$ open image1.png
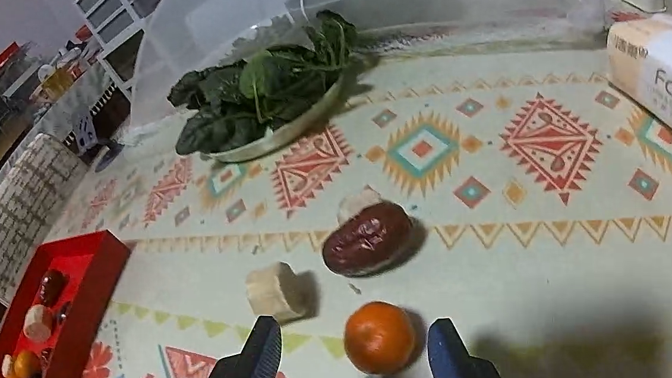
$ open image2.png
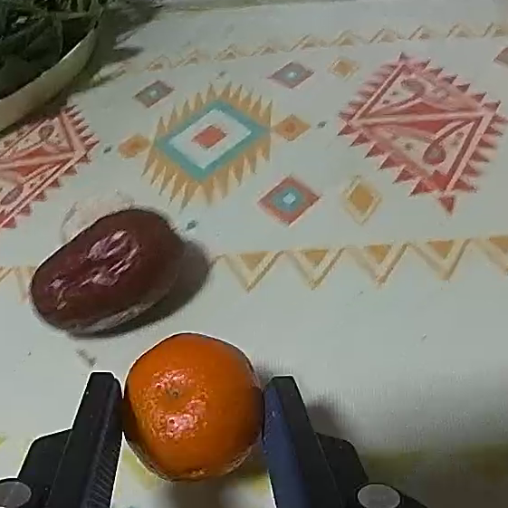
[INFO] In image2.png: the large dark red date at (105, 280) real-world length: 5.0 centimetres
